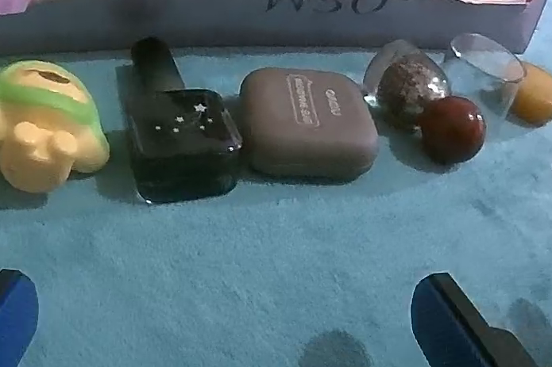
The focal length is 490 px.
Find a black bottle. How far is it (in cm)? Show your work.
Position in the image: (183, 134)
Edge pixels: (127, 124), (226, 111)
Size in the image = sqrt((226 - 127)**2 + (124 - 111)**2) = 100 px
True size ~ 3.3 cm
Depth = focal length * true size / size in the image = 490 * 3.3 / 100 = 16.2 cm
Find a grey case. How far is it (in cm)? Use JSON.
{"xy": [306, 124], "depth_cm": 16.5}
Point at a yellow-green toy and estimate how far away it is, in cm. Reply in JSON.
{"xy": [37, 124], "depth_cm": 13.8}
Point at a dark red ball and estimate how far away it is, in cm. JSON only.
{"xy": [453, 124], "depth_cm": 17.3}
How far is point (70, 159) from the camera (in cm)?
13.9
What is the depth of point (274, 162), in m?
0.16
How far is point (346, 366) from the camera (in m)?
0.12
